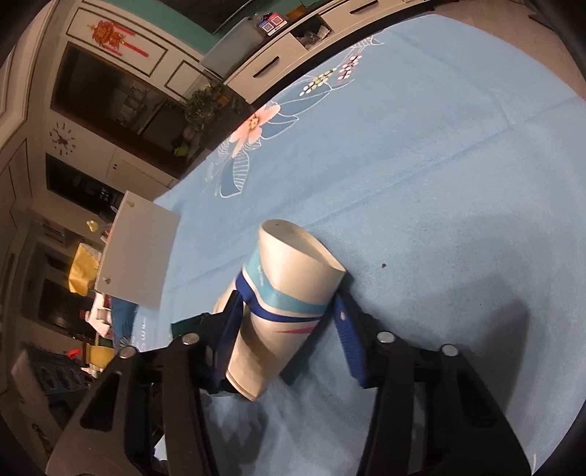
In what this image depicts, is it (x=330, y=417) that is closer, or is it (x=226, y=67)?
(x=330, y=417)

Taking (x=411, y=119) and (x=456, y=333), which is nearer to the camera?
(x=456, y=333)

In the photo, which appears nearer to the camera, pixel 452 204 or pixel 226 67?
pixel 452 204

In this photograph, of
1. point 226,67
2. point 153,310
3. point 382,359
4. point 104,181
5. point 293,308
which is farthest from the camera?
point 104,181

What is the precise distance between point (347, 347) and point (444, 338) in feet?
0.16

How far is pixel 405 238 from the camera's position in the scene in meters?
0.11

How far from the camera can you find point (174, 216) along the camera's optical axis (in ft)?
1.26

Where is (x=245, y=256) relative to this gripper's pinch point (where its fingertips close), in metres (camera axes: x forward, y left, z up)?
(0.077, 0.043, 0.020)

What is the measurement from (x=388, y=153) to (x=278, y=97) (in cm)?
24.2

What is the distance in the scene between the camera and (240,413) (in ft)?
0.46

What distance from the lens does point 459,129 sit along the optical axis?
105mm

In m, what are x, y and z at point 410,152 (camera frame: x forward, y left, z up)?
(0.127, -0.080, 0.057)

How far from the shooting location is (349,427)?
0.09 m

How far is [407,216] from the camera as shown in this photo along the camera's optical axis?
0.12 metres

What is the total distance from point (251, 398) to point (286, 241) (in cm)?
9.0

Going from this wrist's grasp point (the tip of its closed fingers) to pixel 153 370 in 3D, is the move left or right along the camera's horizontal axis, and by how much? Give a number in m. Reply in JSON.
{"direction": "left", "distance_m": 0.050}

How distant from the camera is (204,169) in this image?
1.301 ft

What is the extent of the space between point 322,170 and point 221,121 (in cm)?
151.7

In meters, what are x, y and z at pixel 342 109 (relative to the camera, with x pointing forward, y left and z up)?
(0.191, -0.051, 0.126)

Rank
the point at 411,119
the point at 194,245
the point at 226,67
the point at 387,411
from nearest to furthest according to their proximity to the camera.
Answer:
the point at 387,411, the point at 411,119, the point at 194,245, the point at 226,67

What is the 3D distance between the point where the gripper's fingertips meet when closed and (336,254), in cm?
4.0

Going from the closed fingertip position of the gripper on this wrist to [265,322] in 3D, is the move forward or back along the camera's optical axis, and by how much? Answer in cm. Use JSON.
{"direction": "back", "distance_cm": 2.7}

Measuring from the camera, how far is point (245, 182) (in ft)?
0.85

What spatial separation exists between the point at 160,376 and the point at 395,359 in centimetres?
8.3

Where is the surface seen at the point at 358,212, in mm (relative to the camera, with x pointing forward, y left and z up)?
(141, -44, 16)

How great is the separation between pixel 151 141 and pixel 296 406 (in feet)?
10.50

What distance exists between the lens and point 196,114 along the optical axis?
1.54 meters
